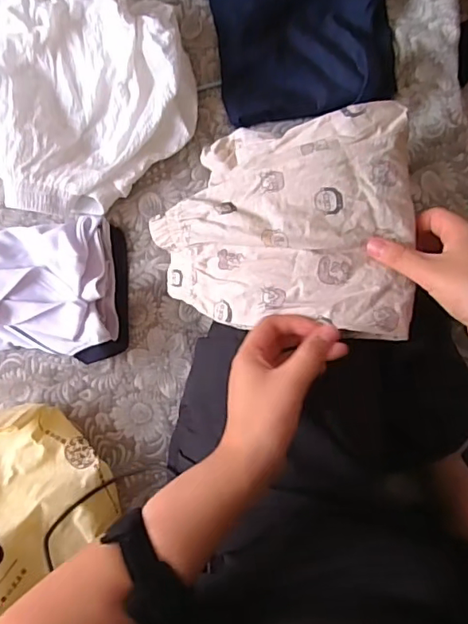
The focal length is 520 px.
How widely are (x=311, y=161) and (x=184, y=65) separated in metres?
0.23

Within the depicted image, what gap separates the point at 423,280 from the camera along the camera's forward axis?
400 millimetres

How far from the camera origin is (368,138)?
0.43m

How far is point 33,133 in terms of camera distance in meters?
0.55

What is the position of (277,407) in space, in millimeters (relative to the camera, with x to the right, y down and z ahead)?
(30, 68, 374)

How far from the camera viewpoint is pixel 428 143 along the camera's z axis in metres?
0.60

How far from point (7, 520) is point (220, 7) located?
60.6cm

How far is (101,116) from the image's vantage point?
0.57 m

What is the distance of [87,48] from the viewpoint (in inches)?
22.04

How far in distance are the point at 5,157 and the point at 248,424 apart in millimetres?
393

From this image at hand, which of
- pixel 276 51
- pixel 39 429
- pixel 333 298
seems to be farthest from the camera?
pixel 276 51

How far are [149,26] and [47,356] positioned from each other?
14.49 inches

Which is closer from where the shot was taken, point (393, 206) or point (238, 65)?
point (393, 206)

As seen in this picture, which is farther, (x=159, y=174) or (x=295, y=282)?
(x=159, y=174)

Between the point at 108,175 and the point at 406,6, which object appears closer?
the point at 108,175

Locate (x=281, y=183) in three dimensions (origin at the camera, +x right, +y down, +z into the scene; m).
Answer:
(0.040, -0.112, 0.448)

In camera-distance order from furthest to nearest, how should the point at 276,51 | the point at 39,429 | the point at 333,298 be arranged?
the point at 276,51 → the point at 39,429 → the point at 333,298

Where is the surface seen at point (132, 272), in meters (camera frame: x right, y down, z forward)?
(-0.115, -0.045, 0.577)

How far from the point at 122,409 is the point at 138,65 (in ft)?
1.25

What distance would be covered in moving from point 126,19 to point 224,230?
0.27 meters

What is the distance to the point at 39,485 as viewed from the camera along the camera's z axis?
21.30 inches

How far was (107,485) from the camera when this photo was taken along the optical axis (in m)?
0.55

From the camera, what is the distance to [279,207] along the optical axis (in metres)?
0.44
